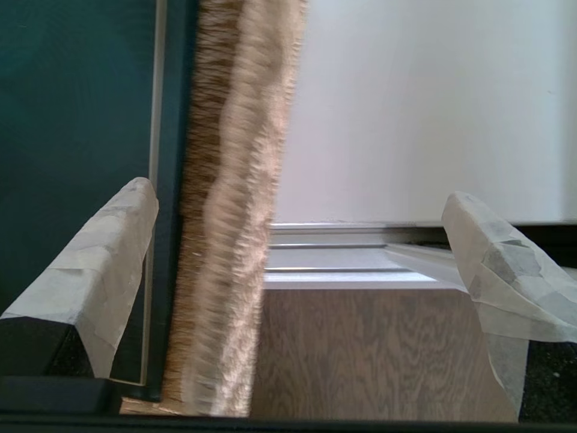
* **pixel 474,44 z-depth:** 0.214 metres
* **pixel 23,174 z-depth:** 0.183 metres
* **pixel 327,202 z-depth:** 0.212 metres
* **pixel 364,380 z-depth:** 0.746 metres
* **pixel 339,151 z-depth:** 0.214 metres
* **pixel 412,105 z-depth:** 0.213 metres
